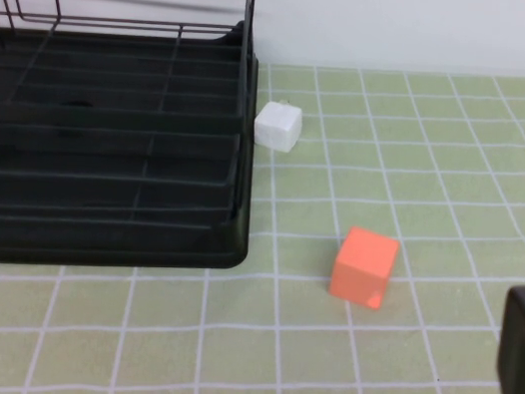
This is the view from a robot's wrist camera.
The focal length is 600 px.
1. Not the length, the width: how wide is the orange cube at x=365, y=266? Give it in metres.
0.036 m
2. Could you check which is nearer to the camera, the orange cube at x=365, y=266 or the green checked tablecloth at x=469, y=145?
The orange cube
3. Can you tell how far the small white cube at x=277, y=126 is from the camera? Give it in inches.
19.7 in
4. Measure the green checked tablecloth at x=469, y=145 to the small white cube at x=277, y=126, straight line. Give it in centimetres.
17.4 cm
